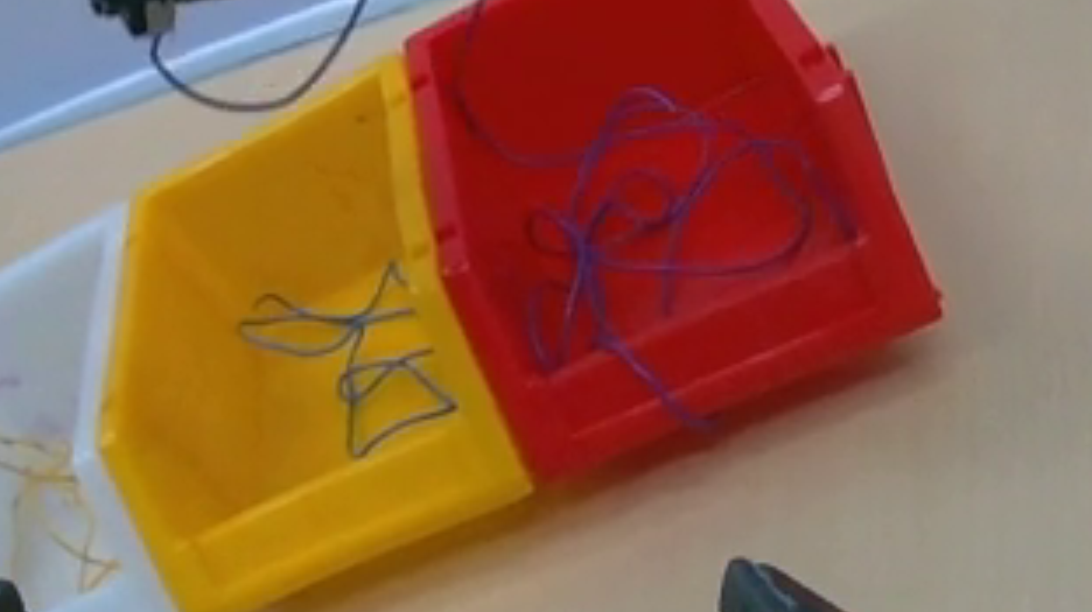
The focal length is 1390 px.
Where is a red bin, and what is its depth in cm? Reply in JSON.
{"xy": [670, 229], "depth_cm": 47.4}
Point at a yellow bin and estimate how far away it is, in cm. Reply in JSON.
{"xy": [295, 421], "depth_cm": 51.1}
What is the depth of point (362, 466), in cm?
41.1
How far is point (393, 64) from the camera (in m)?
0.488
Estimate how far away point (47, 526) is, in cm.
55.2
